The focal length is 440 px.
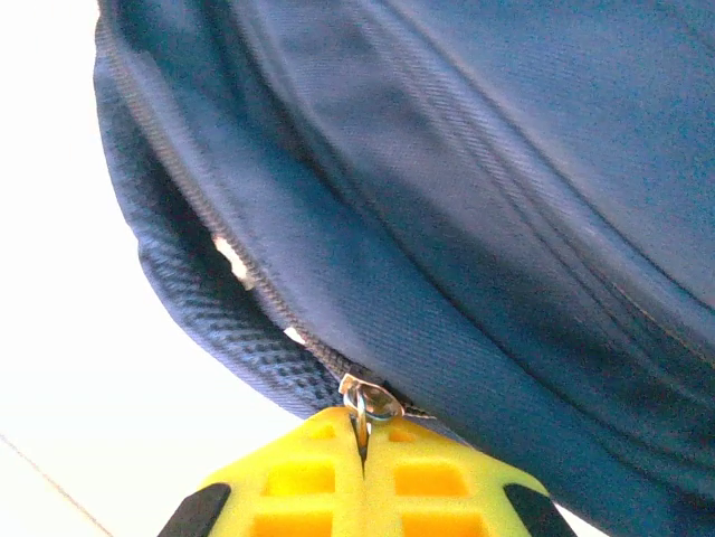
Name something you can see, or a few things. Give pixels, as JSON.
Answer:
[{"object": "zipper track", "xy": [211, 214]}, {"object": "student bag", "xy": [503, 168]}]

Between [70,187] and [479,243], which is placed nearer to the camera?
[479,243]

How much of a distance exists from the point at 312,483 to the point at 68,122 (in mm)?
213

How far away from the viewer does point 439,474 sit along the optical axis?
0.07 metres

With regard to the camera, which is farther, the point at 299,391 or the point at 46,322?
the point at 46,322

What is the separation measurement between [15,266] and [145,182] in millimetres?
135

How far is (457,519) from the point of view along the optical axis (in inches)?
2.29

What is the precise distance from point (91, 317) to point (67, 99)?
0.339 ft

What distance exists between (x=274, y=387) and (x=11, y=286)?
177mm

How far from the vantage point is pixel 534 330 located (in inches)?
4.42

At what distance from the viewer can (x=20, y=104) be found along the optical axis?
0.21 metres

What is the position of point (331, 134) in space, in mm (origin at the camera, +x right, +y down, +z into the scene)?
(-8, -38, 119)

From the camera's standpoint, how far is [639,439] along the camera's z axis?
0.11 metres

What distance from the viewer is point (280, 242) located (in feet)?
0.34

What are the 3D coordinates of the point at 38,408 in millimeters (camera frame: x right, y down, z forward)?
(-160, 68, 216)

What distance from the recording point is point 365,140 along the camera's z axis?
4.65 inches

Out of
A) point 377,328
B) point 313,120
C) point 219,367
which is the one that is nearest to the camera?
point 377,328

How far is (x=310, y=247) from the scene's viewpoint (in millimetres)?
103
